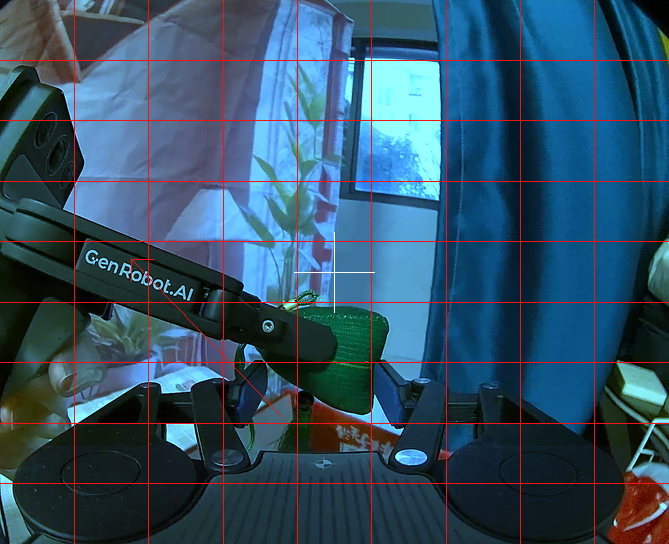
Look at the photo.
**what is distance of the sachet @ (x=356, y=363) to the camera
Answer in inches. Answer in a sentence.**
The z-distance from the camera to the sachet @ (x=356, y=363) is 5.4 inches.

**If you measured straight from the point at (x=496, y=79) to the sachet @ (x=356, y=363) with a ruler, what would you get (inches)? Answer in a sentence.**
The 3D distance between the point at (x=496, y=79) and the sachet @ (x=356, y=363) comes to 16.2 inches.

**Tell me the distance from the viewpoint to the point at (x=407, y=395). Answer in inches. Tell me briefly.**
The scene depth at the point at (x=407, y=395) is 3.8 inches.

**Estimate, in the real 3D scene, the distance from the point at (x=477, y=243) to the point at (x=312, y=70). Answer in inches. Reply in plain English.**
Straight-line distance, the point at (x=477, y=243) to the point at (x=312, y=70): 31.0 inches.

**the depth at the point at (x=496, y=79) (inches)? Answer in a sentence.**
In this image, the depth of the point at (x=496, y=79) is roughly 11.4 inches.

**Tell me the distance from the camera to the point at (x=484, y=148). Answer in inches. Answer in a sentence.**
The point at (x=484, y=148) lies at roughly 13.0 inches from the camera.

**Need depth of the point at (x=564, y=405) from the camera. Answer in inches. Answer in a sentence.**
Relative to the camera, the point at (x=564, y=405) sits at a depth of 11.2 inches.

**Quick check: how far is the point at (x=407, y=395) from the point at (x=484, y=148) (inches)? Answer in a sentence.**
As the crow flies, the point at (x=407, y=395) to the point at (x=484, y=148) is 14.5 inches.

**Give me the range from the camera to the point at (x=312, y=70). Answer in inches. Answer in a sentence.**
From the lens, the point at (x=312, y=70) is about 31.0 inches away.

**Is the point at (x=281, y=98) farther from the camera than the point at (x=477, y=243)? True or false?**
True

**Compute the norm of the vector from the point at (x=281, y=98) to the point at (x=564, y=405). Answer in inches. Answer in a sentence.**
The vector from the point at (x=281, y=98) to the point at (x=564, y=405) has a length of 35.8 inches.

